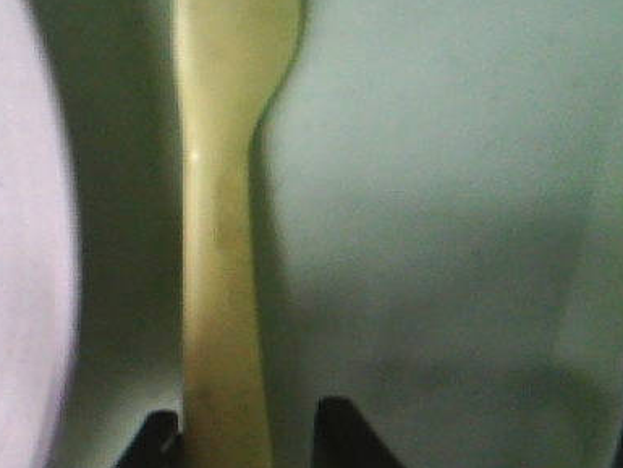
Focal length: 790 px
| depth at the spot at x=397, y=318 | 13.0 centimetres |
| depth at the spot at x=112, y=224 | 13.3 centimetres |
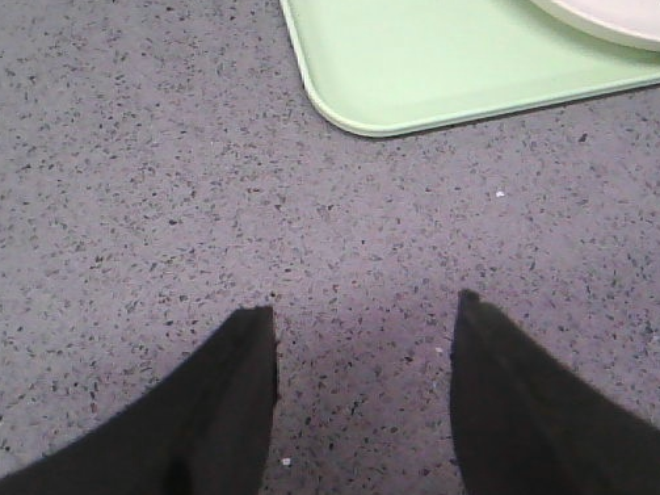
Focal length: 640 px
| depth at the spot at x=377, y=483 | 23.9 centimetres |
| depth at the spot at x=248, y=83 | 30.4 centimetres |
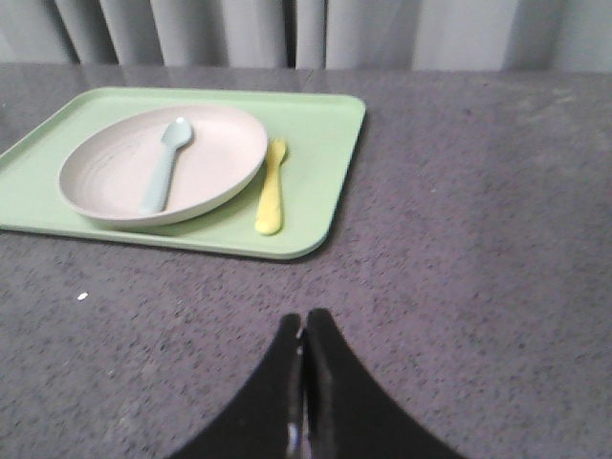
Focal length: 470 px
| depth at the spot at x=83, y=246 | 40.3 centimetres |
| depth at the spot at x=383, y=174 | 45.1 centimetres |
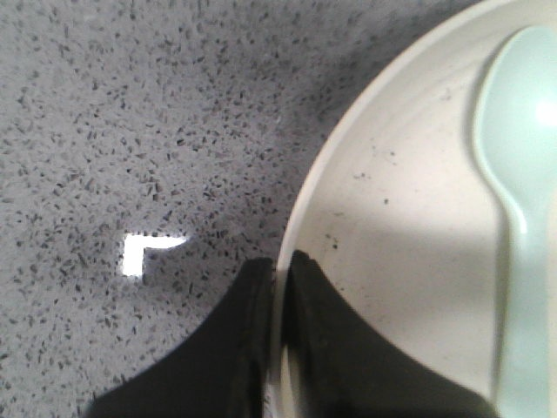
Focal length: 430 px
| depth at the spot at x=491, y=273 | 15.7 centimetres |
| depth at the spot at x=58, y=386 | 15.7 centimetres |
